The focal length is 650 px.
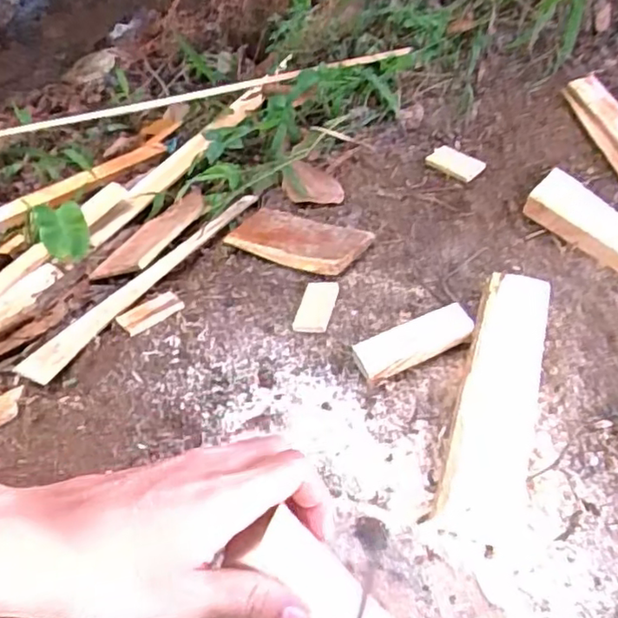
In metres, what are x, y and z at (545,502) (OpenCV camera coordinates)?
(0.208, 0.171, 0.574)

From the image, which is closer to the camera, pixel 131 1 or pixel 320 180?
pixel 320 180

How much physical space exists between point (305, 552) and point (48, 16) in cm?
235.3

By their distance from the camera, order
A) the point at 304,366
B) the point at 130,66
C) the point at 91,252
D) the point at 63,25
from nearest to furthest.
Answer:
the point at 304,366, the point at 91,252, the point at 130,66, the point at 63,25

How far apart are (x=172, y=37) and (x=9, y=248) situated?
0.855 m

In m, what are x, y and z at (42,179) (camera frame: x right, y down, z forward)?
(-0.514, -0.251, 1.258)

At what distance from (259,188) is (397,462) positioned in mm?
502

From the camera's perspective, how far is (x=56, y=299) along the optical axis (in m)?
0.895

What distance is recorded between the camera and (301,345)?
0.683m

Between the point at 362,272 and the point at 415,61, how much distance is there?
1.396ft

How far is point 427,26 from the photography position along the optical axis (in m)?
1.019

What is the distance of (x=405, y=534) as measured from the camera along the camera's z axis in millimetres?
394

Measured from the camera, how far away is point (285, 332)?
69.7 cm

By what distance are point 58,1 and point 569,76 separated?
6.368 feet

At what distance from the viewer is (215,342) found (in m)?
0.696

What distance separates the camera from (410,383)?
64.2 centimetres

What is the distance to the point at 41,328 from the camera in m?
0.881

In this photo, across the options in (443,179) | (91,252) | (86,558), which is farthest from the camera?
(91,252)

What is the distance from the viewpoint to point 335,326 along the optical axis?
2.283 ft

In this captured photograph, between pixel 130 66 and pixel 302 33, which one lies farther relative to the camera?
pixel 130 66

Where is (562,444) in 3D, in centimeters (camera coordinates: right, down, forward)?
(23.8, 12.8, 61.3)

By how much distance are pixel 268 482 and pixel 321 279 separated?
46.4cm
